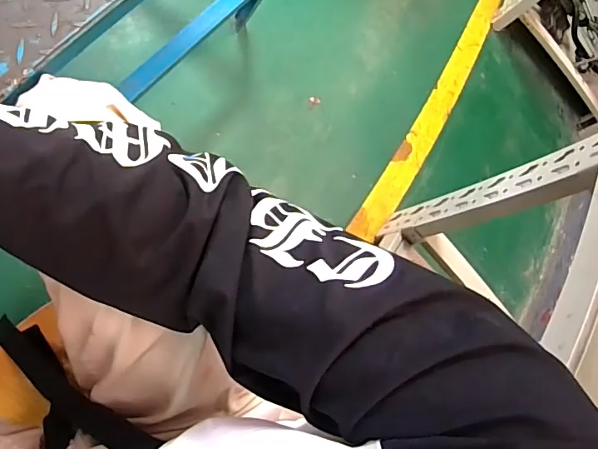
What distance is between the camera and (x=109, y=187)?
273 millimetres

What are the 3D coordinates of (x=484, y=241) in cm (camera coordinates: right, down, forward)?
(56.6, 6.3, 146.7)

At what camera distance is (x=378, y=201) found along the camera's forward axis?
132.7cm

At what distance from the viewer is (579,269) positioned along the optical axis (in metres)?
0.587

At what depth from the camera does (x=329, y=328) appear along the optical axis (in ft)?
0.862

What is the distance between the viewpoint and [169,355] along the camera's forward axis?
398 millimetres

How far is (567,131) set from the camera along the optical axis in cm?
180.0

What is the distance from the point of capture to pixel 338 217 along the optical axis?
4.096 ft

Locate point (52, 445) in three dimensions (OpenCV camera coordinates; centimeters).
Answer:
(-21.6, 22.1, 41.9)

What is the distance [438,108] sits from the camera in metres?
1.473

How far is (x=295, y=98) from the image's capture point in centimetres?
125.9

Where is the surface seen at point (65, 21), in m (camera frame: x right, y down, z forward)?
(-0.195, -0.176, 0.381)
